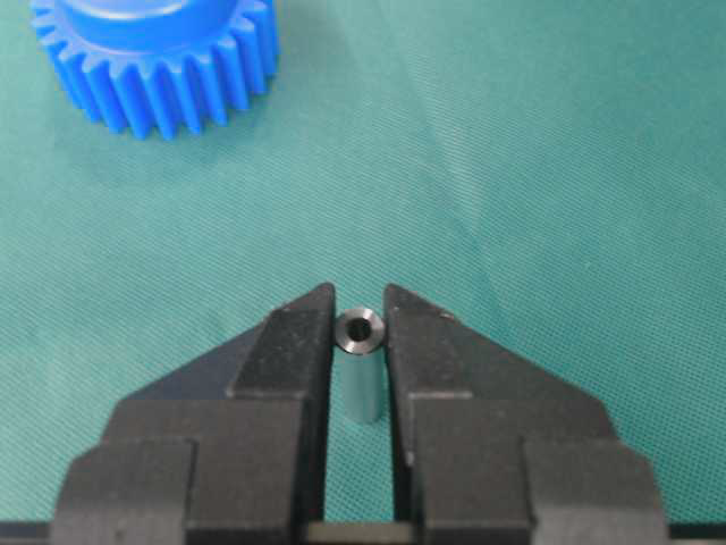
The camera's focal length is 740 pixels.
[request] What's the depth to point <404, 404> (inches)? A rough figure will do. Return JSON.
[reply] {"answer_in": 4}
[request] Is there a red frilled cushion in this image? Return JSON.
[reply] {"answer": false}
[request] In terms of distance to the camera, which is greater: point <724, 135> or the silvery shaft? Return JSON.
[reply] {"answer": "point <724, 135>"}
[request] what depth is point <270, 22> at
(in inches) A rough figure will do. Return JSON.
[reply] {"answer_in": 10}
